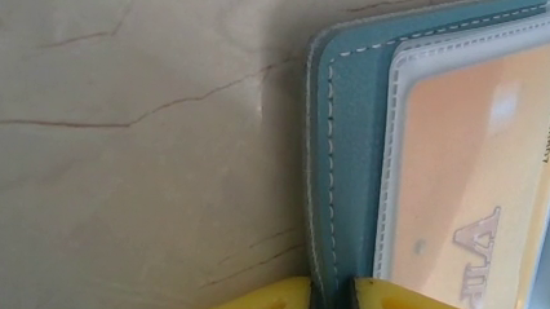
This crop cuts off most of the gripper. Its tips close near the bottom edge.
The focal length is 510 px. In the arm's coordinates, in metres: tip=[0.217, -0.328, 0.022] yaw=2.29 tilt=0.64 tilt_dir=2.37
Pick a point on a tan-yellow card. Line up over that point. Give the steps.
Tan-yellow card: at (483, 136)
Spot straight below the gripper: (335, 305)
Gap right in the image: about 0.032 m
Gap up in the image: about 0.026 m
Image right, in the arm's axes = (cos(yaw), sin(yaw)) = (cos(2.29), sin(2.29)) = (-0.659, 0.752)
Image up, in the arm's axes = (-sin(yaw), cos(yaw)) = (-0.752, -0.659)
Move = gap right * image right + gap up * image up = 0.032 * (-0.659, 0.752) + 0.026 * (-0.752, -0.659) = (-0.041, 0.007) m
Goal = tip + move = (0.217, -0.328) + (-0.041, 0.007) = (0.176, -0.321) m
Length of the move = sqrt((-0.041)^2 + 0.007^2) = 0.042 m
Lined up to begin with (within 0.02 m)? 0.042 >= 0.02, so no
